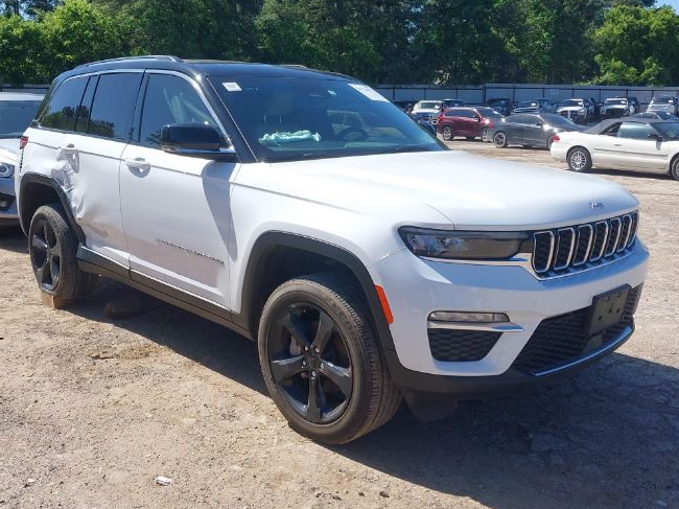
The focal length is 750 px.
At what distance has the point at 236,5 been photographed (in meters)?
49.7

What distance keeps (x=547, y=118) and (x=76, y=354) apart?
2529 cm

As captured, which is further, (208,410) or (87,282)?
(87,282)

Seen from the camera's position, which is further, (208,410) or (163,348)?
(163,348)

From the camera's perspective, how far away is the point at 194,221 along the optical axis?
4.34m

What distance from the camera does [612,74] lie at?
245ft

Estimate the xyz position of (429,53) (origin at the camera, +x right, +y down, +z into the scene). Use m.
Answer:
(7.83, -17.39, 64.74)

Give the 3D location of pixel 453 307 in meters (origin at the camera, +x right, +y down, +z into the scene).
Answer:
(0.50, 0.23, 3.28)

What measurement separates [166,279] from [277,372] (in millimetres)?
1145

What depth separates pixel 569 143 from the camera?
19221mm

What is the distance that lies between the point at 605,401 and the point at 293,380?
193 cm

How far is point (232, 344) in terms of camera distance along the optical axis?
541cm

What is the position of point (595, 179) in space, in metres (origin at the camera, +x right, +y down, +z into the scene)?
(1.47, -0.43, 4.33)

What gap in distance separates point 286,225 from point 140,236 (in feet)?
4.88

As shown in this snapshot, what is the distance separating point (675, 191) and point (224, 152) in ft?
43.9

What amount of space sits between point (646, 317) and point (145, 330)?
160 inches

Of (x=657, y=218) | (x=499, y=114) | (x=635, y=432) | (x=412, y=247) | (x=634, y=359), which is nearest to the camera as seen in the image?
(x=412, y=247)

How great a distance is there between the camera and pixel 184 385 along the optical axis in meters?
4.66

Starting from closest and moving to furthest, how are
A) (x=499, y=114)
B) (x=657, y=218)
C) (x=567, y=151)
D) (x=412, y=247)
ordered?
1. (x=412, y=247)
2. (x=657, y=218)
3. (x=567, y=151)
4. (x=499, y=114)

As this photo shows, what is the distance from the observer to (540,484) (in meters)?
3.60

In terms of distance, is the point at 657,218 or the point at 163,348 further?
the point at 657,218

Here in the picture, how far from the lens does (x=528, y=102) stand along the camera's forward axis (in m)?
51.0

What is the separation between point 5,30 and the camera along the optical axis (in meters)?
42.8
